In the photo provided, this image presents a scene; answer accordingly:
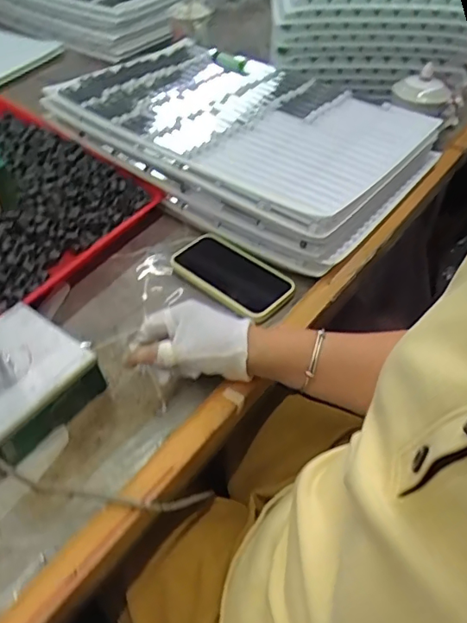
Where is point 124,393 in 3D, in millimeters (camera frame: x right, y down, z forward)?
(-111, 83, 522)

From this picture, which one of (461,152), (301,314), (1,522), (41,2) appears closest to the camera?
(1,522)

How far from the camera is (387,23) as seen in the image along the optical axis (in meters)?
0.787

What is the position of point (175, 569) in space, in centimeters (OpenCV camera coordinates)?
(-5.3, 23.5, 46.7)

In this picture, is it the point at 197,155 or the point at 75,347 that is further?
the point at 197,155

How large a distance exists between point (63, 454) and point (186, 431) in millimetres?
117

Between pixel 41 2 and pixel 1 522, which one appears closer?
pixel 1 522

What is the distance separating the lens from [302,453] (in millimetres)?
542

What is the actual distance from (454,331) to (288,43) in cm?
69.9

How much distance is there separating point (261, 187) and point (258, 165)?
0.059 metres

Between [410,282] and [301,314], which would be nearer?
[301,314]

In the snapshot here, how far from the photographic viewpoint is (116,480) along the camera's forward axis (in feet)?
1.495

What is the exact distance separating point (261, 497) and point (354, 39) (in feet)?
2.294

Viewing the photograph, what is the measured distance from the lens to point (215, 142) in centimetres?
69.6

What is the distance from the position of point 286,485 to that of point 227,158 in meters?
0.414

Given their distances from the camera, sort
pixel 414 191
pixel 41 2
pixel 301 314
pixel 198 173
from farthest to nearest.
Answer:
1. pixel 41 2
2. pixel 414 191
3. pixel 198 173
4. pixel 301 314

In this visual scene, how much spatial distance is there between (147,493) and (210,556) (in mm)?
105

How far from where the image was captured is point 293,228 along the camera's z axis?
0.586 metres

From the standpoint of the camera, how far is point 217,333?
1.547 feet

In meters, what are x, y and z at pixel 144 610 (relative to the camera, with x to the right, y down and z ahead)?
(-0.077, 0.259, 0.447)

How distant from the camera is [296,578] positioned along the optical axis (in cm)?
32.0

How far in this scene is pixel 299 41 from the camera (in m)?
0.814

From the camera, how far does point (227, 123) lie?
725 millimetres
